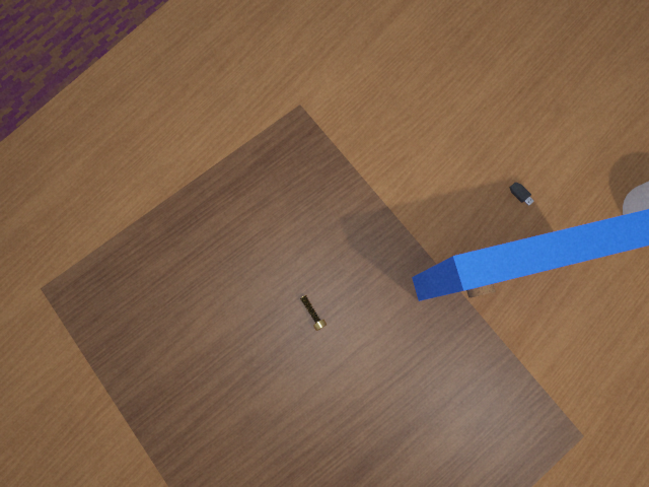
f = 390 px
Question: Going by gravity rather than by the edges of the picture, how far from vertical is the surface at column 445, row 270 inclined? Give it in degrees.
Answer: 0°

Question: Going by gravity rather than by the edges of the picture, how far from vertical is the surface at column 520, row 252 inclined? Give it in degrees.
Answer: 90°

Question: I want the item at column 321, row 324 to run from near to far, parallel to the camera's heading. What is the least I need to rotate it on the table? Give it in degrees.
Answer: 33°

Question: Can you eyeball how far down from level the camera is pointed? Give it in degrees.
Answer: 78°

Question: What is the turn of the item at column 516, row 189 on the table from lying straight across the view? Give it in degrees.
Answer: 49°

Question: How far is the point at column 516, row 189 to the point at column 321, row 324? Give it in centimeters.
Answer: 25.1 cm

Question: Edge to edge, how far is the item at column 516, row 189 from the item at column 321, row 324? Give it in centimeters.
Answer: 24.3 cm

